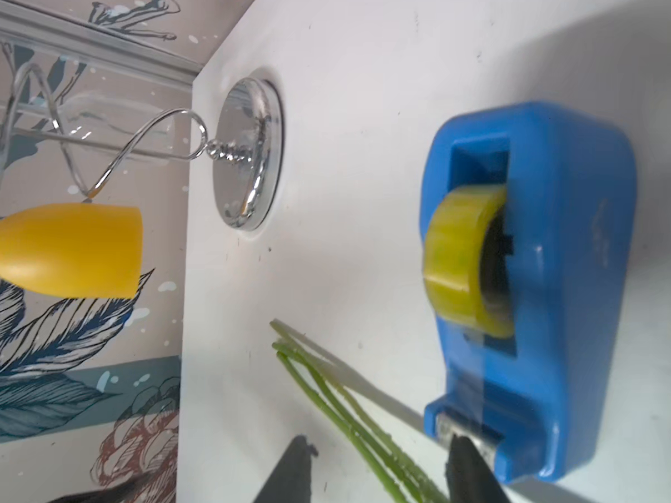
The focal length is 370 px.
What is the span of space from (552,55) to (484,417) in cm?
13.4

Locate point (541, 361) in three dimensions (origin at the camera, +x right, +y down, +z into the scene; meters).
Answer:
(0.064, 0.031, 0.109)

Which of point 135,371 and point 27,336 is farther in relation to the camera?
point 135,371

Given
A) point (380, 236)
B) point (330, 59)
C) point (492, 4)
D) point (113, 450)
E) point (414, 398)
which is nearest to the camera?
point (492, 4)

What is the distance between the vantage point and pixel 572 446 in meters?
0.115

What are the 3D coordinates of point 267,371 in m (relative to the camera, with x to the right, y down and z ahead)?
(-0.061, 0.104, 0.362)

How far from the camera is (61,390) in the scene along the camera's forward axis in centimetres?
61.8

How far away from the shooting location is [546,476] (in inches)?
4.56

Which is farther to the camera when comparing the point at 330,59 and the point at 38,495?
the point at 38,495

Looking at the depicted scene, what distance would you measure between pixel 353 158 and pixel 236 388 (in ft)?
0.949

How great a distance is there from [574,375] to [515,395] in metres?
0.021

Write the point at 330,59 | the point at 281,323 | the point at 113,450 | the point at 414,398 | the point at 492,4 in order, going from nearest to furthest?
1. the point at 492,4
2. the point at 414,398
3. the point at 330,59
4. the point at 281,323
5. the point at 113,450

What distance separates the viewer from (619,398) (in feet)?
0.389

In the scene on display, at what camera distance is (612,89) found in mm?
122

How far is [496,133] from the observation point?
108 millimetres

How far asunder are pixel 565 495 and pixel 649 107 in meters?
0.134

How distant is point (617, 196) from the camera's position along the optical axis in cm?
10.7

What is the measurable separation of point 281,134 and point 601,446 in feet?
1.034

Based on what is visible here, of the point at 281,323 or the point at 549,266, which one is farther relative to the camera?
the point at 281,323

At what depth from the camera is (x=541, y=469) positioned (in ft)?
0.378

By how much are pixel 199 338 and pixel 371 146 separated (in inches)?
16.52

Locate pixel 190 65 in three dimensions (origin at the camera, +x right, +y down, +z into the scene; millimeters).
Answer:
(-240, -296, 661)

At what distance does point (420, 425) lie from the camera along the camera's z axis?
198 mm
